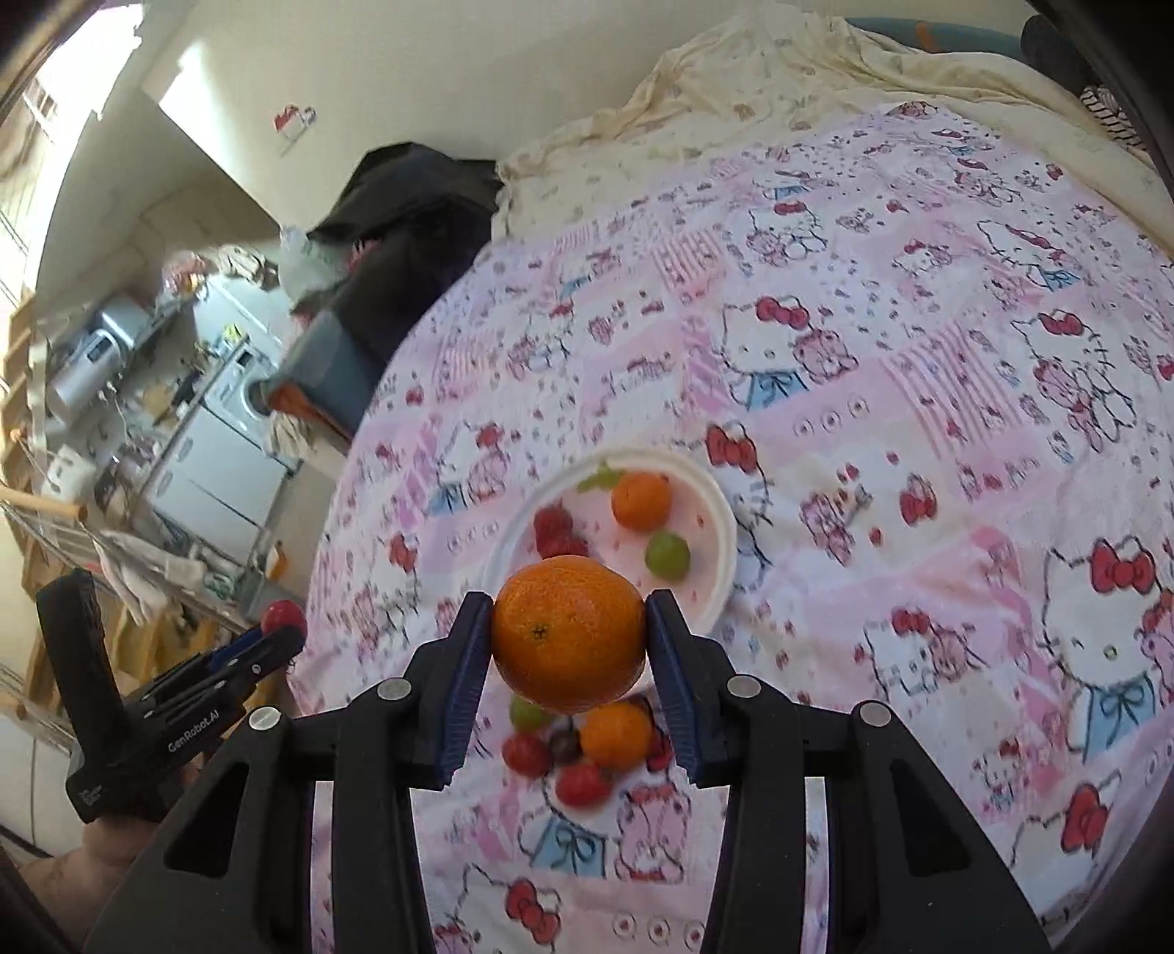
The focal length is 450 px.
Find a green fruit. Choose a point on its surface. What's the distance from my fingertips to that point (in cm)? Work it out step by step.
Where the fingertips would meet: at (572, 612), depth ~ 12.9 cm
Green fruit: at (666, 555), depth ~ 29.0 cm
Ahead = object depth - fingertip depth = 29.0 - 12.9 = 16.1 cm
Right of the fingertips ~ 6.3 cm
Down from the fingertips ~ 0.8 cm
Distance = sqrt(ahead**2 + right**2 + down**2) = sqrt(16.1**2 + 6.3**2 + 0.8**2) = 17.3 cm
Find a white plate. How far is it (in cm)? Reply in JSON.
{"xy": [703, 518], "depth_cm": 30.6}
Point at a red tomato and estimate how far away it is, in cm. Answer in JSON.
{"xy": [283, 614], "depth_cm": 22.0}
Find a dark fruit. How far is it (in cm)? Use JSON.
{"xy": [523, 750], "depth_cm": 25.9}
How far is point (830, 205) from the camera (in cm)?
39.5
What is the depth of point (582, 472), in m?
0.378
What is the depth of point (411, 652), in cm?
37.0
